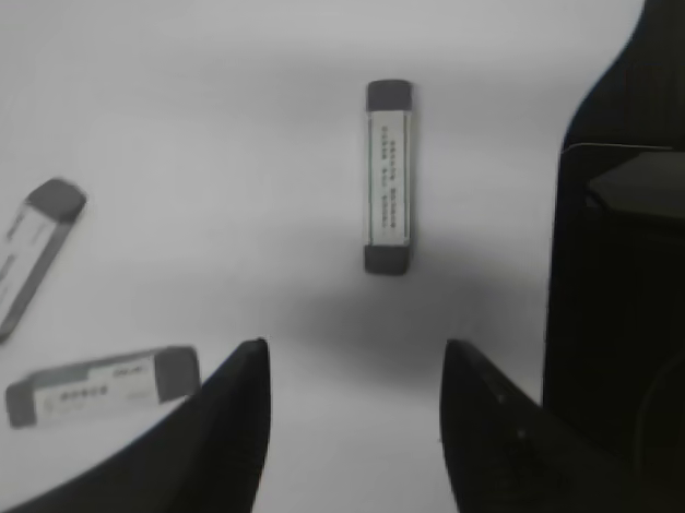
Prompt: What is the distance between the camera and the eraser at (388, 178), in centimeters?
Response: Its depth is about 18.2 cm.

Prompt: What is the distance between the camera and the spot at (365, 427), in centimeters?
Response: Its depth is about 18.9 cm.

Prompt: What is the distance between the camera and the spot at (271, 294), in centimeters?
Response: Its depth is about 19.0 cm.

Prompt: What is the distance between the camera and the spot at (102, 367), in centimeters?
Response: Its depth is about 19.3 cm.

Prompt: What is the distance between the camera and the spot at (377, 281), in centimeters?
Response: Its depth is about 18.7 cm.

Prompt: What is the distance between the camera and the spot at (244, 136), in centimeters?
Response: Its depth is about 18.9 cm.

